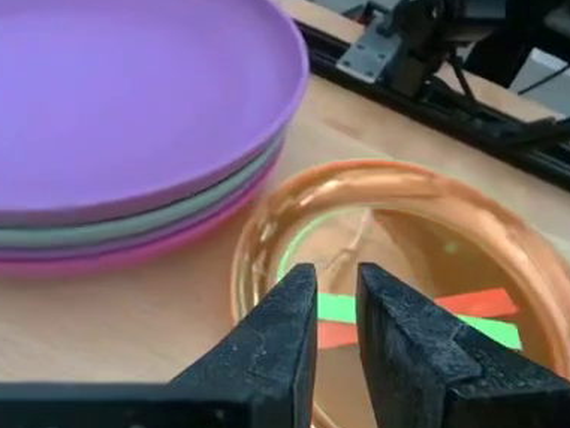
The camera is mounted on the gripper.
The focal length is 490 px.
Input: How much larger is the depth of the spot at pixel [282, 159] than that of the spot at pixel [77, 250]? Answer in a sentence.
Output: The gap is 0.101 meters.
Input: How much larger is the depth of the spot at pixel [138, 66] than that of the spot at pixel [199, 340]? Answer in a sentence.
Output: The gap is 0.060 meters.
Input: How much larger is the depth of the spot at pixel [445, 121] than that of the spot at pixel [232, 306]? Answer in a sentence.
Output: The gap is 0.381 meters.
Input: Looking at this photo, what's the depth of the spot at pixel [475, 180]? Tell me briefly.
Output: Depth: 0.530 meters.
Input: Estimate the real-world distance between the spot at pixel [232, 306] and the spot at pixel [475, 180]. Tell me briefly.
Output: Best guess: 0.419 meters.
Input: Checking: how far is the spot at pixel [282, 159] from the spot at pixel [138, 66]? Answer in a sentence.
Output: My estimate is 0.084 meters.
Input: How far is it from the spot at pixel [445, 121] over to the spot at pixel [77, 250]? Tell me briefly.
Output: Around 0.501 meters, point to point.
